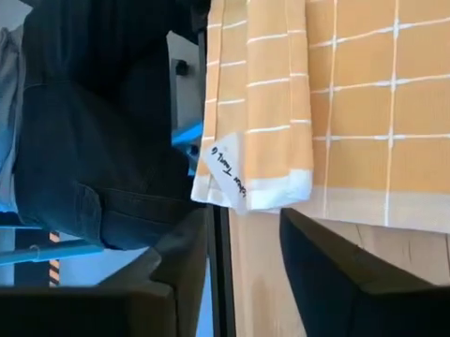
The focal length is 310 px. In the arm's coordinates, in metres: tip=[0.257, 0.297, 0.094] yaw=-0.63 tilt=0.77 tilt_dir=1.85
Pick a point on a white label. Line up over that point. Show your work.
White label: at (221, 154)
Going straight down, the gripper lands at: (335, 211)
Error right in the picture ~ -0.074 m
Error up in the picture ~ 0.039 m
Picture right, in the arm's axes = (cos(yaw), sin(yaw)) = (cos(-0.63), sin(-0.63)) = (0.808, -0.589)
Picture up, in the arm's axes = (-sin(yaw), cos(yaw)) = (0.589, 0.808)
Move = error right * picture right + error up * picture up = -0.074 * (0.808, -0.589) + 0.039 * (0.589, 0.808) = (-0.037, 0.075) m
Target = tip + move = (0.257, 0.297) + (-0.037, 0.075) = (0.220, 0.372) m
Distance to move = sqrt((-0.037)**2 + 0.075**2) = 0.084 m
Lined up to begin with (within 0.02 m)? 0.084 >= 0.02, so no
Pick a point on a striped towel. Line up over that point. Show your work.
Striped towel: at (411, 97)
Going straight down, the gripper lands at: (335, 211)
Error right in the picture ~ 0.043 m
Error up in the picture ~ 0.063 m
Picture right, in the arm's axes = (cos(yaw), sin(yaw)) = (cos(-0.63), sin(-0.63)) = (0.808, -0.589)
Picture up, in the arm's axes = (-sin(yaw), cos(yaw)) = (0.589, 0.808)
Move = error right * picture right + error up * picture up = 0.043 * (0.808, -0.589) + 0.063 * (0.589, 0.808) = (0.072, 0.026) m
Target = tip + move = (0.257, 0.297) + (0.072, 0.026) = (0.329, 0.323) m
Distance to move = sqrt(0.072**2 + 0.026**2) = 0.077 m
Lined up to begin with (within 0.02 m)? 0.077 >= 0.02, so no
